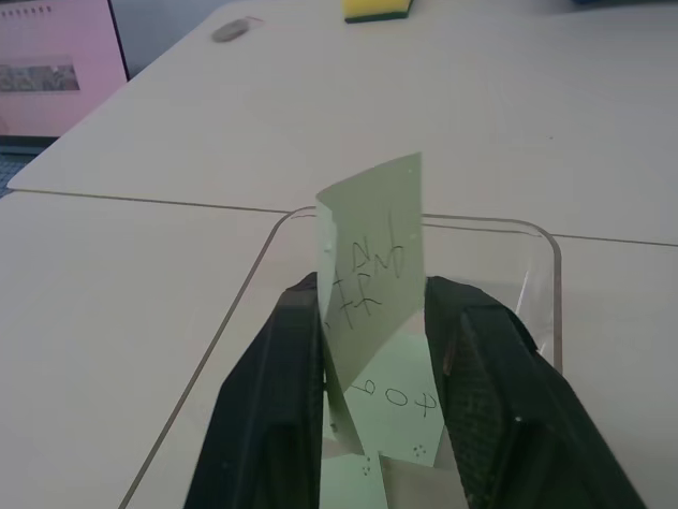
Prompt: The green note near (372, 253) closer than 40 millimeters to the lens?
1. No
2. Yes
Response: 1.

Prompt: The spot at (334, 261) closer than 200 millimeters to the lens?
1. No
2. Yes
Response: 2.

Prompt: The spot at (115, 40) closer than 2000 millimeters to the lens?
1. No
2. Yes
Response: 2.

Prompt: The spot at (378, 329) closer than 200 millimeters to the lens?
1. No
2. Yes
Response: 2.

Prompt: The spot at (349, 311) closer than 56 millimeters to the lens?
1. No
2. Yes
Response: 1.

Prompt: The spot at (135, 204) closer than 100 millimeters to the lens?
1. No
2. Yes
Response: 1.

